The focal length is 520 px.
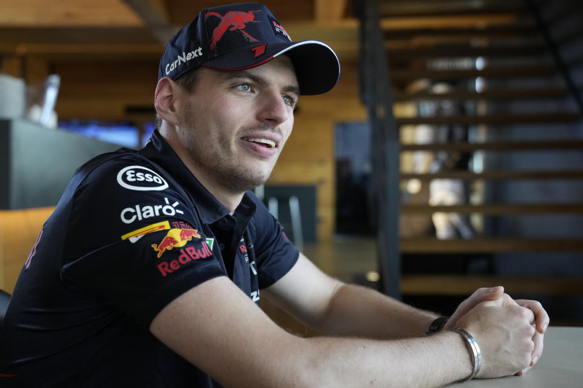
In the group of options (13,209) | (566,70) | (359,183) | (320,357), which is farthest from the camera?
(359,183)

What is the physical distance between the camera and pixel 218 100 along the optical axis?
1.09 m

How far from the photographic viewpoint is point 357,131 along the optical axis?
32.2 ft

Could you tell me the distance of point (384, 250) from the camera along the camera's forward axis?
3.10 metres

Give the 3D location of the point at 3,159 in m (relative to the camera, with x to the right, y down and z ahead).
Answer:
(-0.95, -0.12, 1.70)

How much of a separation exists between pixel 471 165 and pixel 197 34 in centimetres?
401

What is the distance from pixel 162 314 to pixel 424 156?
5091mm

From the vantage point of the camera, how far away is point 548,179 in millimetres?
3529

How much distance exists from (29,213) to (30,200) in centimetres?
8

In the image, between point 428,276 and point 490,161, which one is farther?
point 490,161

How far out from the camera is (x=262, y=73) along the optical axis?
1.11 m

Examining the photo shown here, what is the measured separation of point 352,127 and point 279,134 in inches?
346

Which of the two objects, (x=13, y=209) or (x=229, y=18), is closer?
(x=229, y=18)

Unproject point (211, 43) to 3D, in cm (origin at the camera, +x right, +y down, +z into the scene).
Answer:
(-16, -31, 106)

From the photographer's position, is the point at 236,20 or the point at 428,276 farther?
the point at 428,276

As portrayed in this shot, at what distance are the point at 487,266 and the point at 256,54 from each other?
12.5 ft

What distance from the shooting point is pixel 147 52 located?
8.31 meters

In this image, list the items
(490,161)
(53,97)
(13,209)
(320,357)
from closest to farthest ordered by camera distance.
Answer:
1. (320,357)
2. (13,209)
3. (53,97)
4. (490,161)

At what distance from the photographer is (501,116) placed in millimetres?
3744

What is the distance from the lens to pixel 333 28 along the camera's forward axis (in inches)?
239

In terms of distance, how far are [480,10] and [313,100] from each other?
4.69 metres

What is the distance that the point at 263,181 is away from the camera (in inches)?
45.9

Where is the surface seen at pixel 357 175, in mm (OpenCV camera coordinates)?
(1277, -356, 9906)
